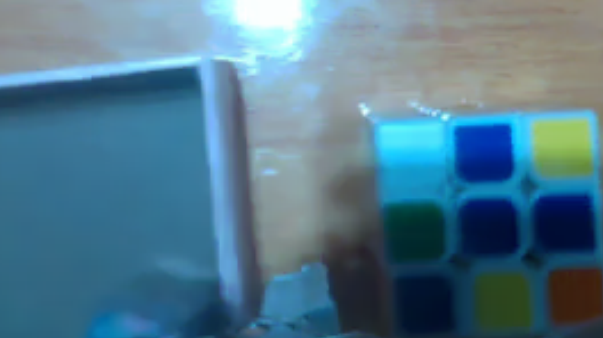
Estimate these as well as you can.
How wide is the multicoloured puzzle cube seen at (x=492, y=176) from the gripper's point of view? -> Approx. 2.1 in
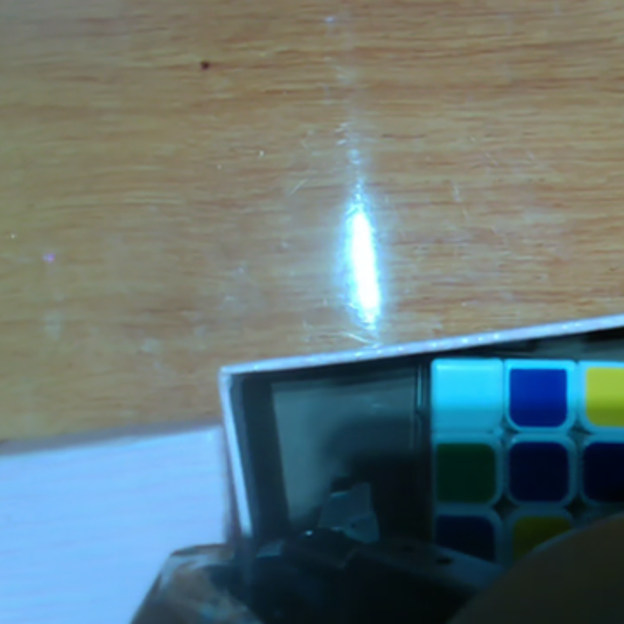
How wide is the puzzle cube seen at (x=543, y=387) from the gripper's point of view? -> Approx. 0.7 in
